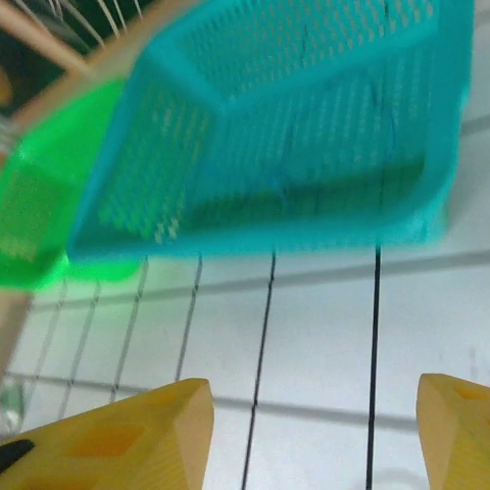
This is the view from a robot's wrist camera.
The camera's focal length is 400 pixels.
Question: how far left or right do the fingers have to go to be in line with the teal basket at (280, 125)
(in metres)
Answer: left 0.028 m

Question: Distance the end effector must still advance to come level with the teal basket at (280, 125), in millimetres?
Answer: 359 mm

